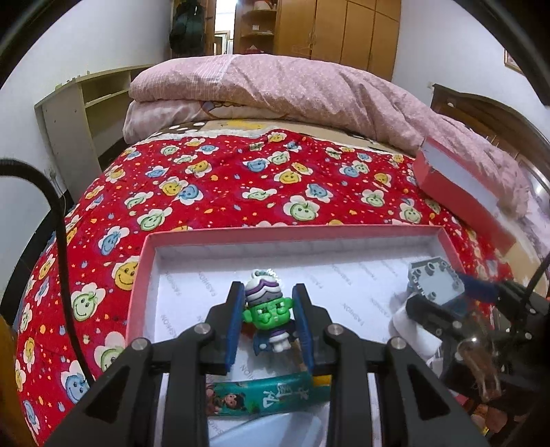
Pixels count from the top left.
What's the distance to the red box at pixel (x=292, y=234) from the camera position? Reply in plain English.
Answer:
I'd estimate 0.153 metres.
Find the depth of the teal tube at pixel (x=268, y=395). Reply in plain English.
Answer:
Approximately 0.092 metres.
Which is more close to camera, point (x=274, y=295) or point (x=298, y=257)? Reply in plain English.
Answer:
It looks like point (x=274, y=295) is nearer.
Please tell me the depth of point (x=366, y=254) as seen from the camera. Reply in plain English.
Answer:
Roughly 0.176 metres from the viewpoint.
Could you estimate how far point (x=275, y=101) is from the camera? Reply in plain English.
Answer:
Estimated at 0.480 metres.
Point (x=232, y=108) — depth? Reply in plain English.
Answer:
Depth: 0.502 metres.
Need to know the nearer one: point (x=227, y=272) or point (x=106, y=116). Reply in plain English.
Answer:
The closer one is point (x=227, y=272).
